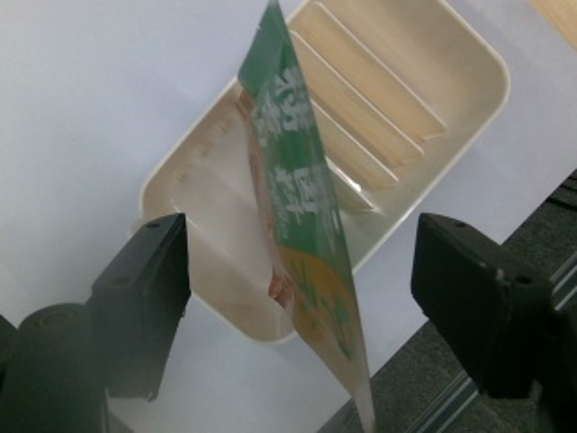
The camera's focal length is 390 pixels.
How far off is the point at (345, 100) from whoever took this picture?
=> 297 mm.
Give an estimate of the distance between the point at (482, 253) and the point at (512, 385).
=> 25 mm.
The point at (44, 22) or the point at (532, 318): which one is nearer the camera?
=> The point at (532, 318).
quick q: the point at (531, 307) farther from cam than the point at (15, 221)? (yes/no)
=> No.
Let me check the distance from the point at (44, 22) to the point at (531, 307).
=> 379 mm.
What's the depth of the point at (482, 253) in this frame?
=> 80 mm.
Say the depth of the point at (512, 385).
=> 75 mm.
